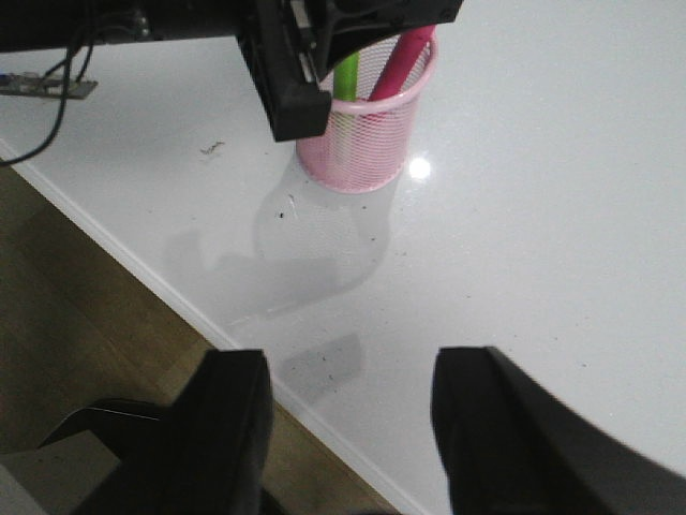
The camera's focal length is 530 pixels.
straight-line distance the holder at <363, 140> to the spot at <69, 255> (cm) ... 108.0
distance camera to the spot at <354, 202> (cm) ... 37.1
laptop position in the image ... not found
d(the spot at <557, 173>, the spot at <660, 62>) (cm) ... 14.1
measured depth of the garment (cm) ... no garment visible
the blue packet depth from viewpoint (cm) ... not in the image
